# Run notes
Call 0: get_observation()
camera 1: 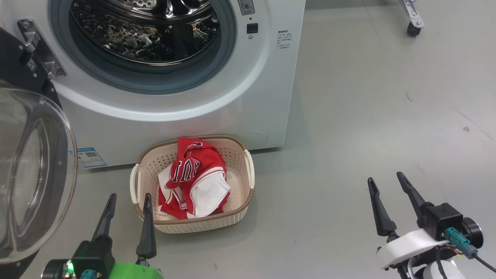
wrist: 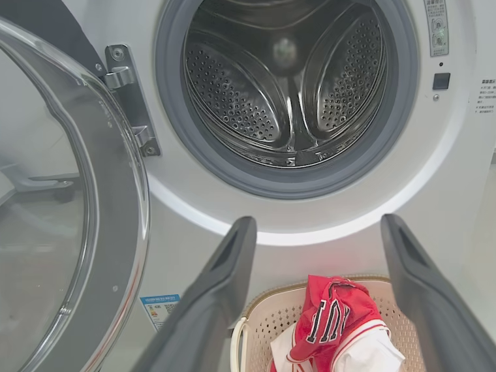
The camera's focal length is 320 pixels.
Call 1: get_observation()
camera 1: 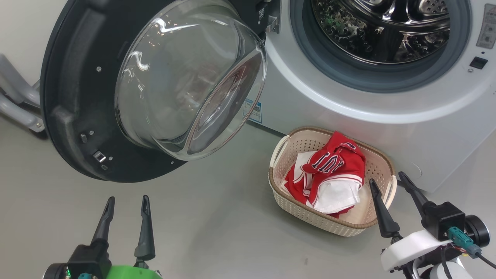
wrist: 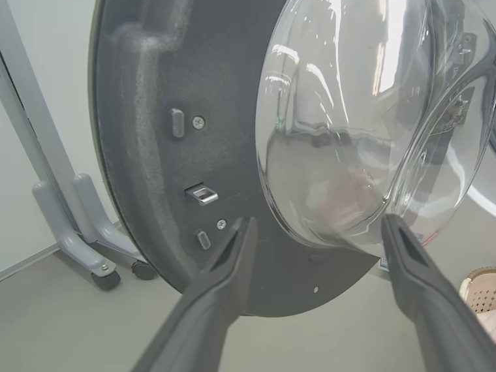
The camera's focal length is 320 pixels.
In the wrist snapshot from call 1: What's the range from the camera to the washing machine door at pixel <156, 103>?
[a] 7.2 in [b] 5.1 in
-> a
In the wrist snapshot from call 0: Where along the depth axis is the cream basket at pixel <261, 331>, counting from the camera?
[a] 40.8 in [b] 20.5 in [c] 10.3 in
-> b
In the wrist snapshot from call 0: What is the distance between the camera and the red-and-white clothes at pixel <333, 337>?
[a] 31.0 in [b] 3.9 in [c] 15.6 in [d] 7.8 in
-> c
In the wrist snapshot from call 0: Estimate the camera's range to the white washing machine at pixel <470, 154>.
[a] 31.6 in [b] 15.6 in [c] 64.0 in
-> b
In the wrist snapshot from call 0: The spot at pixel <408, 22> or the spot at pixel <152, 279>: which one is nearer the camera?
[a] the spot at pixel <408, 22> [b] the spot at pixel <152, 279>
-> a
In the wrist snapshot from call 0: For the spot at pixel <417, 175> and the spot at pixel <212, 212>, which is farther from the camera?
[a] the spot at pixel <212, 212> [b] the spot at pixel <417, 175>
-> a
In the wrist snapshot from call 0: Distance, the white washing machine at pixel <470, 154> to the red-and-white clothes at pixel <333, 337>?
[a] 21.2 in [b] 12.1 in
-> b
